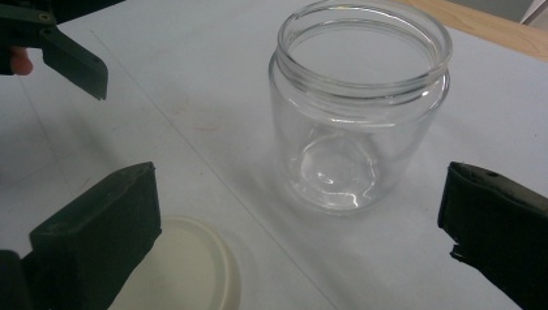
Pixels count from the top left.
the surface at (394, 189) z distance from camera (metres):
0.195
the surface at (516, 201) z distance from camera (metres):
0.067
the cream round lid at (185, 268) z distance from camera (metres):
0.153
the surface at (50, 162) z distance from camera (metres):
0.230
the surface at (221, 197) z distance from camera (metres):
0.200
